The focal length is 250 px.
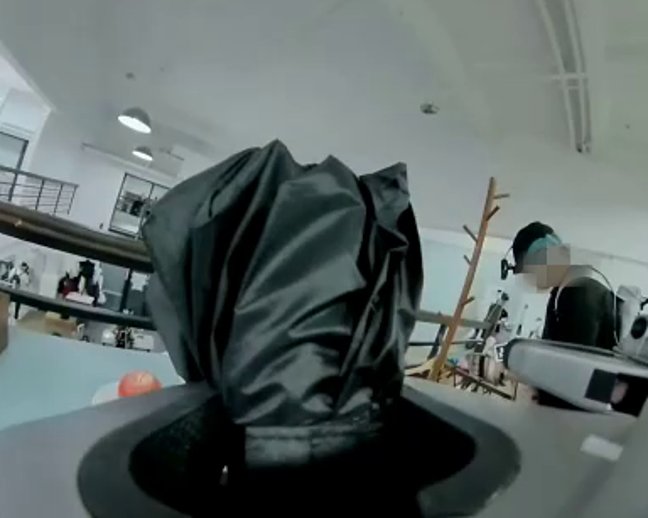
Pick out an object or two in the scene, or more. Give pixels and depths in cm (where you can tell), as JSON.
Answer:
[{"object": "apple", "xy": [135, 385], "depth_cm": 35.5}, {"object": "umbrella", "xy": [287, 296]}]

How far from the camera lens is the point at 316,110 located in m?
3.782

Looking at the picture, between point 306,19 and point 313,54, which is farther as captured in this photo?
point 313,54

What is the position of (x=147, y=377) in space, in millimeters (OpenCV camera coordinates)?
(-321, 221, 383)

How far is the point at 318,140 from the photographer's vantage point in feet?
15.278

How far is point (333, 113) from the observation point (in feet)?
12.359

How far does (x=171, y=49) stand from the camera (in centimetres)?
263.0

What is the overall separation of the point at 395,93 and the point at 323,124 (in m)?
1.464

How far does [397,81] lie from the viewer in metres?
2.796

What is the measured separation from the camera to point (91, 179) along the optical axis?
4.616 meters

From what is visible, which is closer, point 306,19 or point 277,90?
point 306,19

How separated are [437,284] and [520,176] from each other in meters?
2.816

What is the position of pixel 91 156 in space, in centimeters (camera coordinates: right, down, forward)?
(-554.5, -250.7, 447.8)

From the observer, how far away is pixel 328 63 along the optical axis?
277.8 cm

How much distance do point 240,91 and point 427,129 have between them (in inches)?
119.58

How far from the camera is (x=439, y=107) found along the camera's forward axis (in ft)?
9.807

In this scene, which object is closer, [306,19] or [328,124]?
[306,19]

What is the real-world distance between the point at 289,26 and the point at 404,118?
203.5 centimetres
